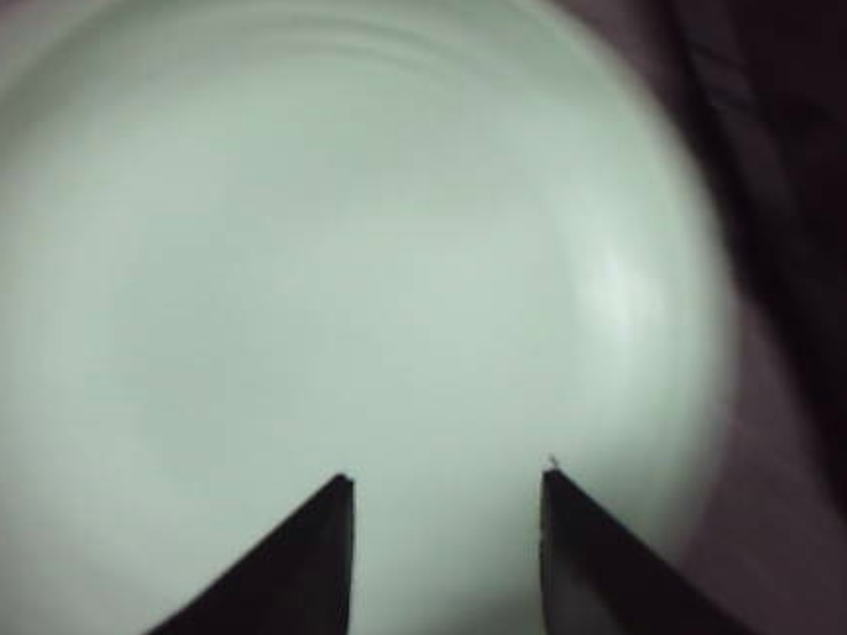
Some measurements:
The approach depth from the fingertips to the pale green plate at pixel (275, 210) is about 12.9 centimeters.
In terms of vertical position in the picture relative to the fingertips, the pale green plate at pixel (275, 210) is further up.
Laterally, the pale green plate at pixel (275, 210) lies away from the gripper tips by 4.7 centimeters left.
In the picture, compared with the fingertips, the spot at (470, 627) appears lower.
